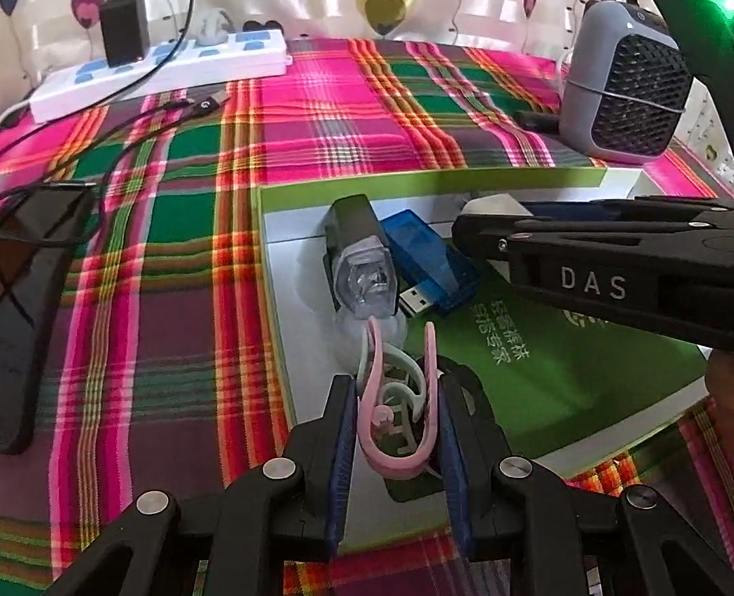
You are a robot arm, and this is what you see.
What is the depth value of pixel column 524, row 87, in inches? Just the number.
14.9
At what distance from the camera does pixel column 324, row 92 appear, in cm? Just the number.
31.3
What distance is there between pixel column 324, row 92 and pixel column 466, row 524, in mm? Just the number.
327
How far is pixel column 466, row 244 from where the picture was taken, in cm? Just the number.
17.7
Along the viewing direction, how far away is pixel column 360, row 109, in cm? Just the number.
29.9
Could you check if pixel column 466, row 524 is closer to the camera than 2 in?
No.
